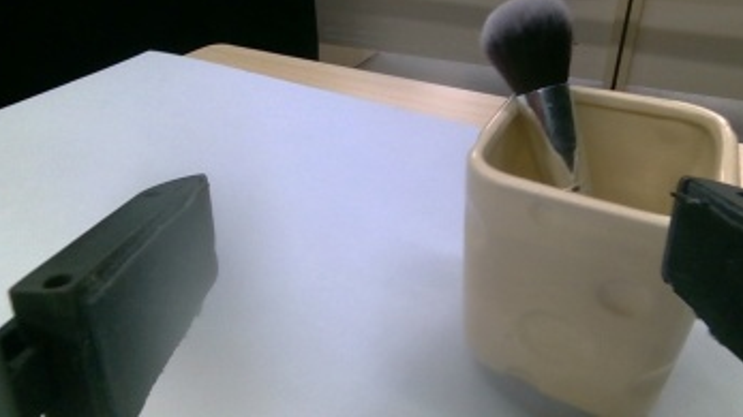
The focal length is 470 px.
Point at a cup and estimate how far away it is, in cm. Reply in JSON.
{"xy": [587, 257], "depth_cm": 14.5}
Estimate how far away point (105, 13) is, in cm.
101.6
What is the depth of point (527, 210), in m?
0.148
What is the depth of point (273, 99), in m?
0.463
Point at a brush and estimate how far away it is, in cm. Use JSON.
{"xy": [529, 37], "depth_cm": 17.6}
